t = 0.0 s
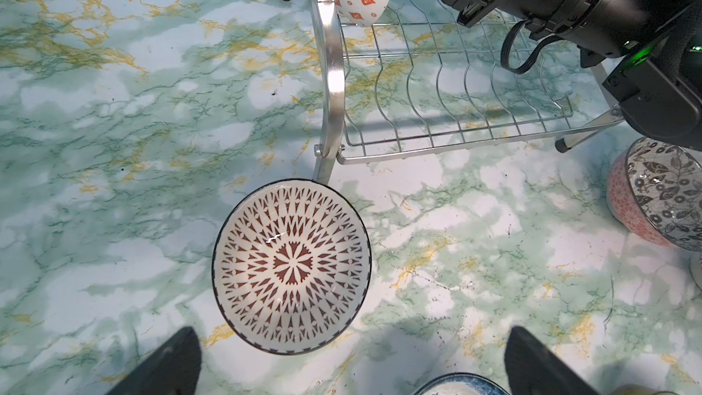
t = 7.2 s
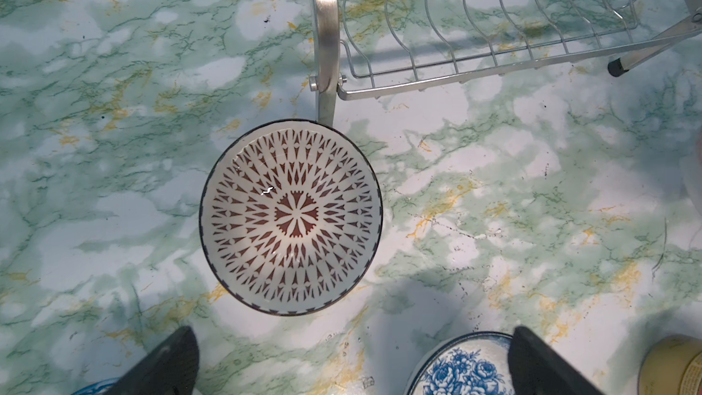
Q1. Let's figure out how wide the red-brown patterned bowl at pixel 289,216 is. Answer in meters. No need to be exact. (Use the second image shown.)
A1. 0.12 meters

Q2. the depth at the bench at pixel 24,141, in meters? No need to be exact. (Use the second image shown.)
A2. 0.24 meters

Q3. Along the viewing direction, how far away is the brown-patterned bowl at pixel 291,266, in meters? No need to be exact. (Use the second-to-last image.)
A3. 0.27 meters

